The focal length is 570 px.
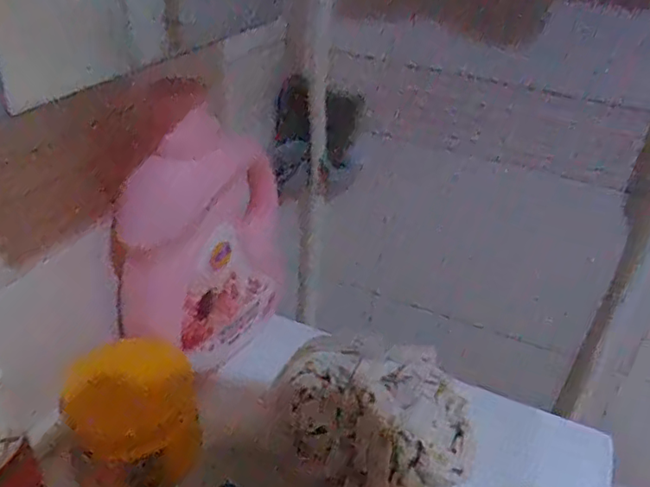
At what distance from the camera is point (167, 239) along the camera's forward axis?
0.475m

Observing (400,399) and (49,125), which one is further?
(400,399)

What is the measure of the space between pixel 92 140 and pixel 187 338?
0.619ft

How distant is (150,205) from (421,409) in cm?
29.0

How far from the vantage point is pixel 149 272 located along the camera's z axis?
0.490m

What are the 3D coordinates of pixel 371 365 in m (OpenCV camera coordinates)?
(0.041, 0.107, 0.498)

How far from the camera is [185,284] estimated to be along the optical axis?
1.614 ft

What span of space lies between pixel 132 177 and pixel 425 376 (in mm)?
304

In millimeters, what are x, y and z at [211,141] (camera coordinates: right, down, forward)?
(-90, -82, 452)

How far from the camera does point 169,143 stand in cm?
44.7

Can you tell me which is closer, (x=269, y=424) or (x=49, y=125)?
(x=49, y=125)

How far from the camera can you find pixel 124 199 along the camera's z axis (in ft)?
1.541

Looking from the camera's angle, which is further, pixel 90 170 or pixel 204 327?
pixel 204 327

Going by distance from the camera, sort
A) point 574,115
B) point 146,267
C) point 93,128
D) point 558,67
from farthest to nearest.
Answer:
point 146,267, point 93,128, point 574,115, point 558,67

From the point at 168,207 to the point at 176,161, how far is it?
4.0 centimetres

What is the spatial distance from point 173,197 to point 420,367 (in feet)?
0.865

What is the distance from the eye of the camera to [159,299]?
0.497 m

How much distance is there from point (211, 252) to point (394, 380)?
19.4cm

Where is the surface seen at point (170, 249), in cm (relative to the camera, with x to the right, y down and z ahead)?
(-13.0, 0.5, 47.9)

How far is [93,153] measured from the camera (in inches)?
17.77

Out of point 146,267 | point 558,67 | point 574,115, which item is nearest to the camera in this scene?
point 558,67

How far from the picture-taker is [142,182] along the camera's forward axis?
46.6cm

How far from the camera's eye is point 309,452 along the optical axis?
482mm
